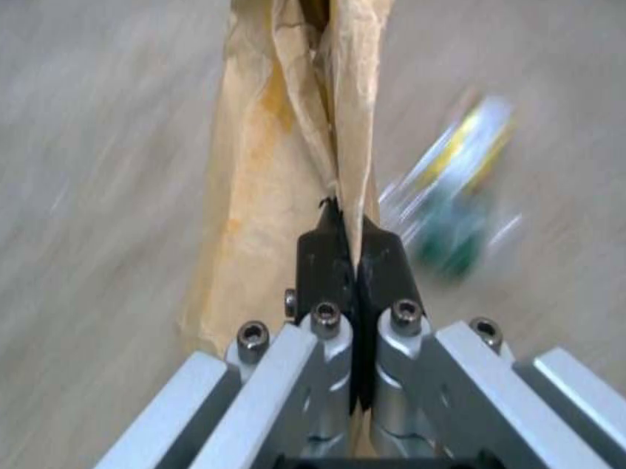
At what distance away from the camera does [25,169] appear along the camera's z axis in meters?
0.362

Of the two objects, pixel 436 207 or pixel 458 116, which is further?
pixel 458 116

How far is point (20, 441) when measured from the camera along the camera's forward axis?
0.247m

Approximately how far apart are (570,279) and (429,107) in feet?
0.766

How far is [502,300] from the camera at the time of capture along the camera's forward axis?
35.2 cm

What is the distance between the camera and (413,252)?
1.198 ft

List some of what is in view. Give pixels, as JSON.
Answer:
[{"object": "paper bag", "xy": [287, 142]}]

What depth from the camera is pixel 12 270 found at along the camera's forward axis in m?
0.307

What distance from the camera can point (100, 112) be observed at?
1.363 feet

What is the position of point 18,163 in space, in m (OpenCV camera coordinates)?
(-0.305, -0.055, 0.365)

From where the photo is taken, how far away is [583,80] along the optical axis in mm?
590

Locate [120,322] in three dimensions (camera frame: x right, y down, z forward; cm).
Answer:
(-15.9, 5.5, 29.6)

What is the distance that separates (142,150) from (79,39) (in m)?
0.205

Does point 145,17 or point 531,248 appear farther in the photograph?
point 145,17

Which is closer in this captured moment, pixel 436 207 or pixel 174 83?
pixel 436 207

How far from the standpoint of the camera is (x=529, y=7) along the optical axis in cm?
70.8

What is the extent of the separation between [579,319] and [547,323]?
0.038 meters

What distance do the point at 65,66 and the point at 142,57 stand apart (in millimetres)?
92
